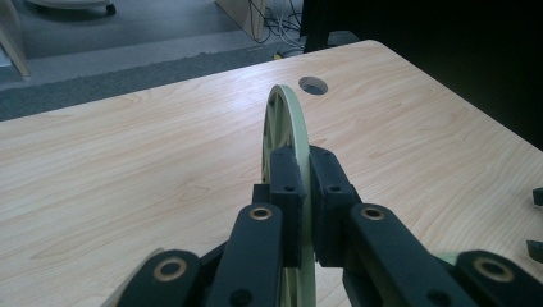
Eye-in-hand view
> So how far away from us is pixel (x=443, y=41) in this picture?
I'd say 35.5 in.
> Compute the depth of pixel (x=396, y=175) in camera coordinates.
That's 13.9 in.
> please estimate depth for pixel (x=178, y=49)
It's about 57.6 in away.
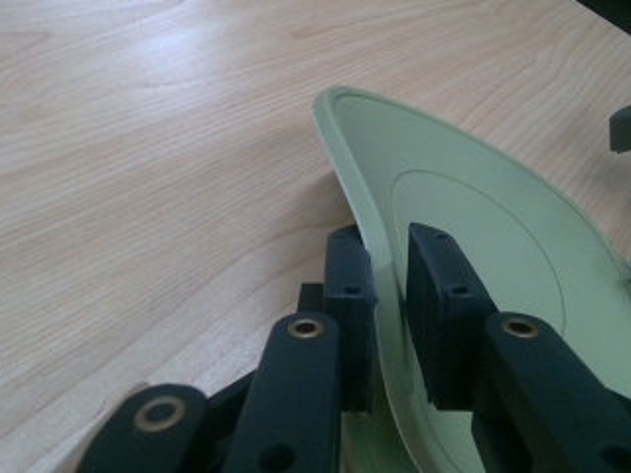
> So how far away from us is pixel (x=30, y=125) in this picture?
I'd say 6.9 in.
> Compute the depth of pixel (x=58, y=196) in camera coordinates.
That's 6.3 in.
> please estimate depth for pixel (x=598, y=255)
It's about 7.0 in away.
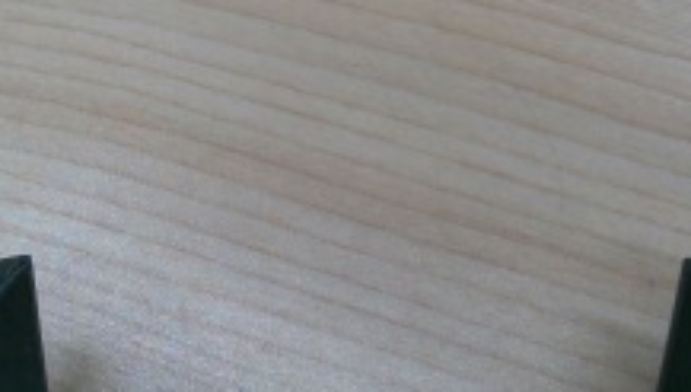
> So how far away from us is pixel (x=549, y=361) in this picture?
I'd say 3.9 in.
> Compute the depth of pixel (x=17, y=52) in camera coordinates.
That's 4.9 in.
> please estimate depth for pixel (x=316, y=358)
It's about 3.9 in away.
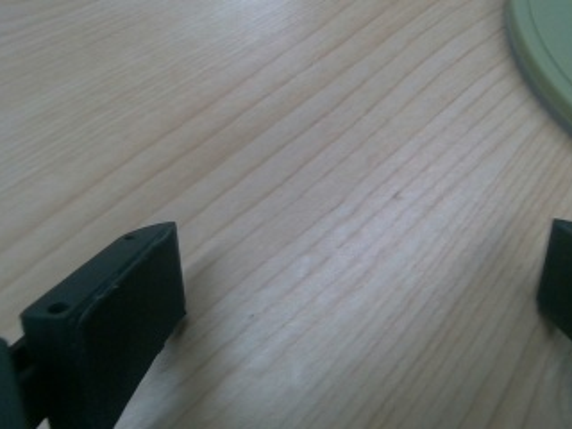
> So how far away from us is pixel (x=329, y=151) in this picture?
I'd say 4.7 in.
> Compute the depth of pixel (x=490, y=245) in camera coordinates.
That's 3.9 in.
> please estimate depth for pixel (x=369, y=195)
It's about 4.3 in away.
